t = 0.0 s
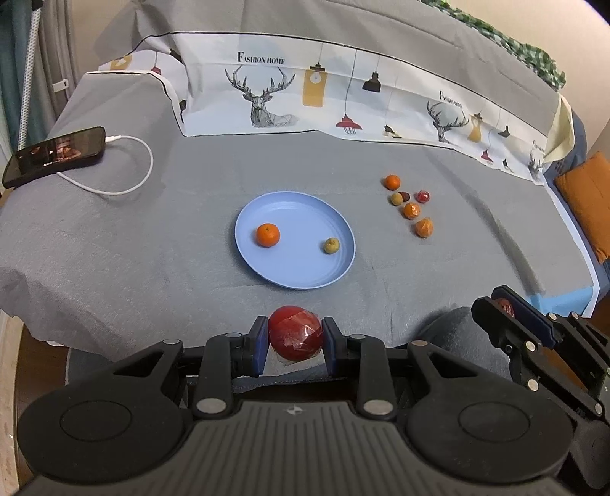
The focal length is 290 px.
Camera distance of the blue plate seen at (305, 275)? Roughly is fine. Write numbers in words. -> Seventeen inches
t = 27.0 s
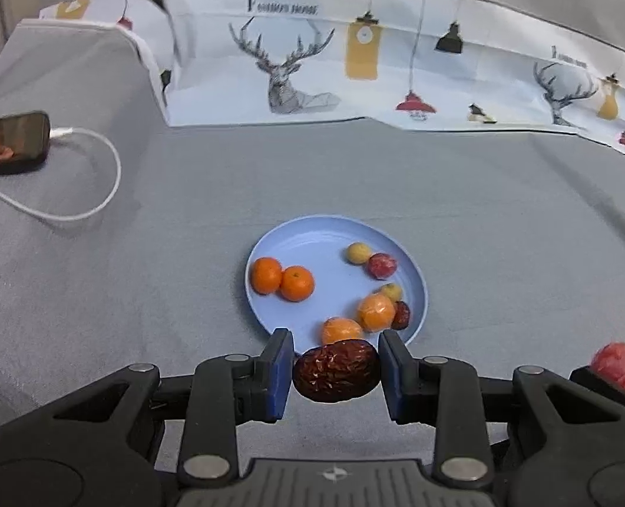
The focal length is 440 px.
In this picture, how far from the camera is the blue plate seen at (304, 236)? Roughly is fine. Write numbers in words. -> Twenty inches
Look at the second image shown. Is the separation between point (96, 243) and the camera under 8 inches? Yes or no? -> No
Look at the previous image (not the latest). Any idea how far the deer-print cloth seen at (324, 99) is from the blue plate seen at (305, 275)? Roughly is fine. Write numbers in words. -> Twenty-one inches
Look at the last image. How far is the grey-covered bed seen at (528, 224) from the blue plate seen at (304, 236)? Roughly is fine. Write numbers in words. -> Fourteen inches
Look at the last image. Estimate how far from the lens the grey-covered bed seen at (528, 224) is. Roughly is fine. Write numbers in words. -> Twenty-four inches
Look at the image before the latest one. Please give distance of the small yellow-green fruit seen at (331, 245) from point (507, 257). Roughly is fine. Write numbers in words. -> Nineteen inches
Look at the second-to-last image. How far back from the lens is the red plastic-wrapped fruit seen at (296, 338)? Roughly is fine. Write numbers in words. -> Five inches
